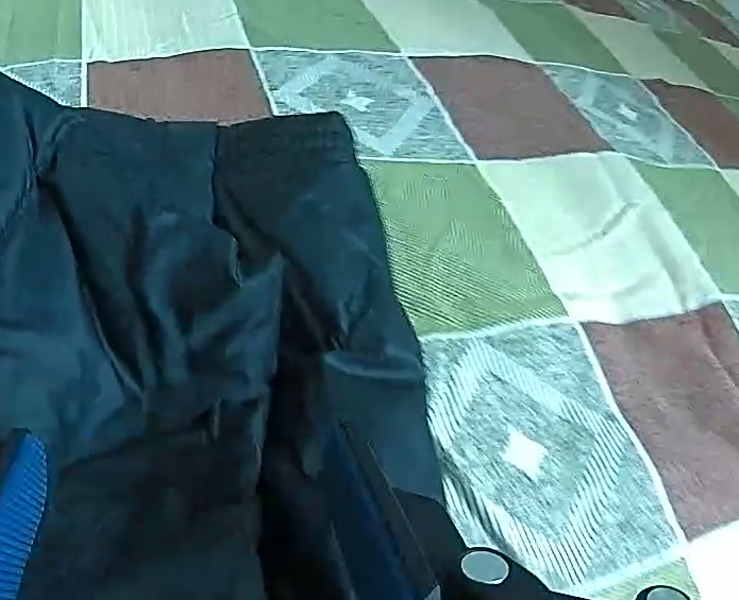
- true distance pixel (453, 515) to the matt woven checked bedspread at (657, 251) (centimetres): 16.2
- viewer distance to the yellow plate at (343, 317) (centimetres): Not in the image
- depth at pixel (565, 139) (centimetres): 31.3
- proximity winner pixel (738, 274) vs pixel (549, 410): pixel (549, 410)
